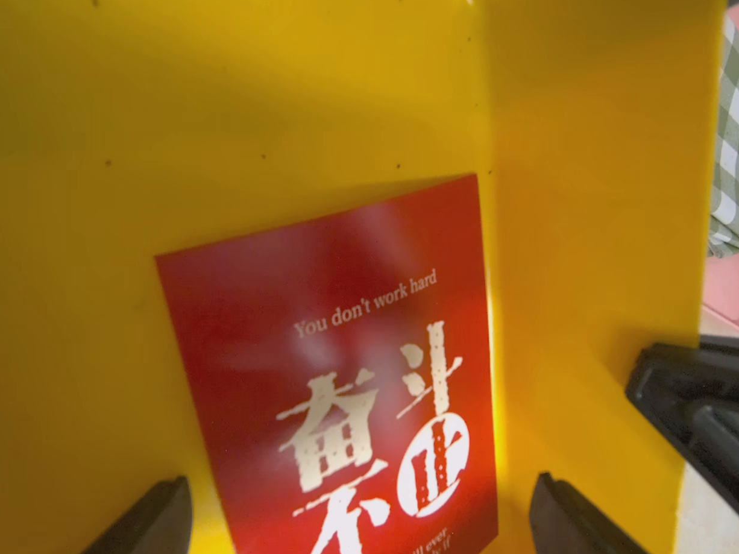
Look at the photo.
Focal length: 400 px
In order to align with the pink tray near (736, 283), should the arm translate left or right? That's right.
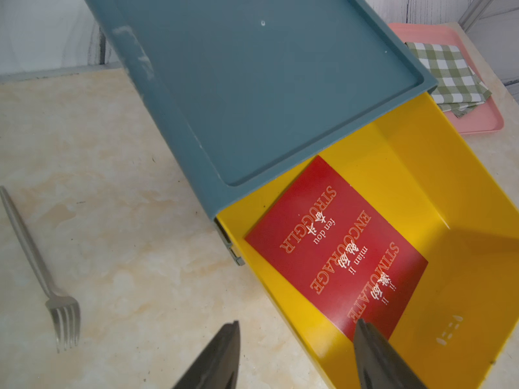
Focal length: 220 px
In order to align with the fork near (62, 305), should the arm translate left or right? That's left.
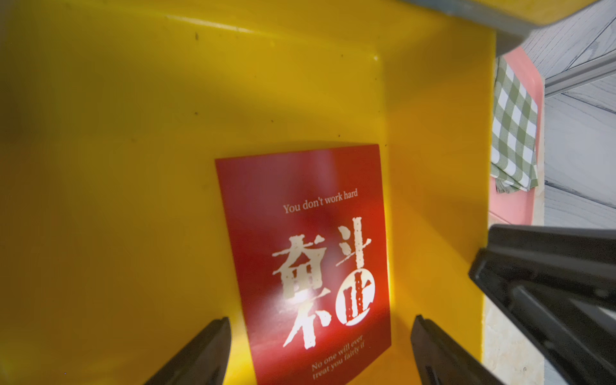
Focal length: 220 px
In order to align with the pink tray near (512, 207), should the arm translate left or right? That's right.
